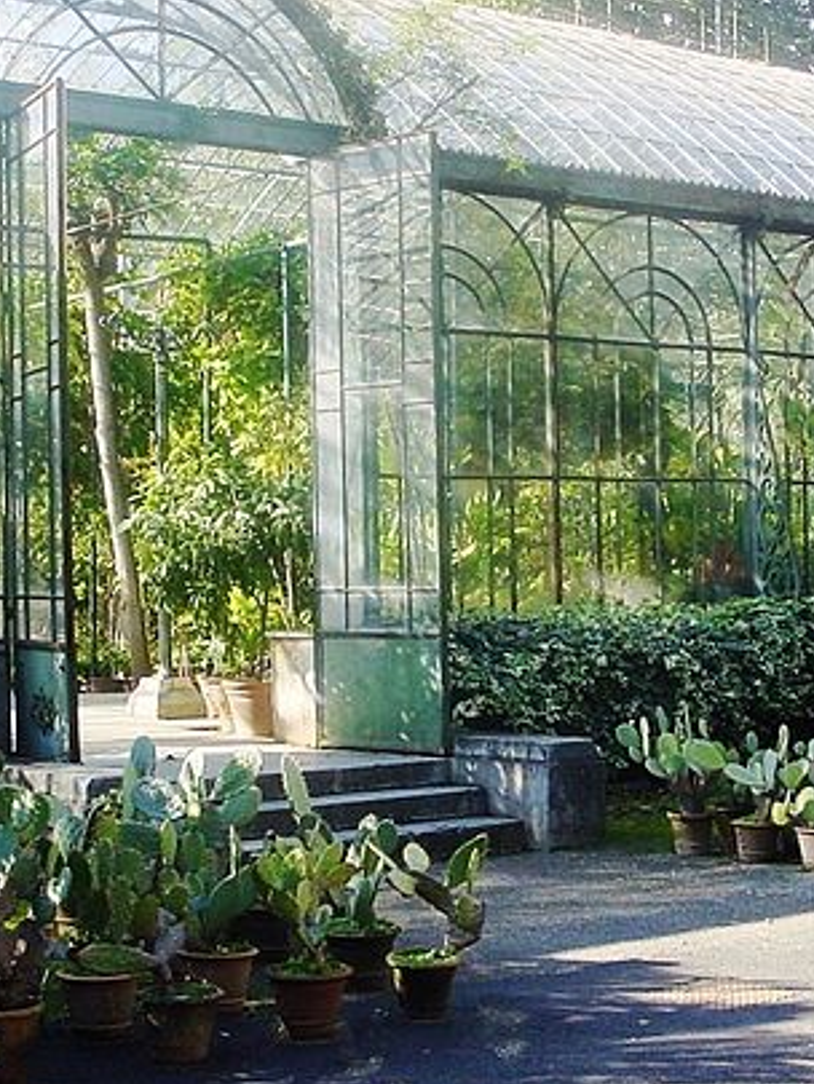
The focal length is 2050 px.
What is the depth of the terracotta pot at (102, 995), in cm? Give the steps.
Opposite edges: (59, 978), (145, 978)
Physical span ≈ 26.0 cm
Apparent span = 145 − 59 = 86 px
Distance = focal length × physical span / apparent span = 2050 × 26.0 / 86 = 619.8 cm
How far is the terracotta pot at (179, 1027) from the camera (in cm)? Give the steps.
Opposite edges: (184, 992), (184, 1064)
Physical span ≈ 21.1 cm
Apparent span = 1064 − 992 = 72 px
Distance = focal length × physical span / apparent span = 2050 × 21.1 / 72 = 600.8 cm
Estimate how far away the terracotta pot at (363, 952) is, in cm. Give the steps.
Opposite edges: (366, 927), (366, 992)
Physical span ≈ 22.0 cm
Apparent span = 992 − 927 = 65 px
Distance = focal length × physical span / apparent span = 2050 × 22.0 / 65 = 693.8 cm
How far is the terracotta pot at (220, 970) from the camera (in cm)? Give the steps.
Opposite edges: (181, 954), (258, 954)
Physical span ≈ 24.1 cm
Apparent span = 258 − 181 = 77 px
Distance = focal length × physical span / apparent span = 2050 × 24.1 / 77 = 641.6 cm
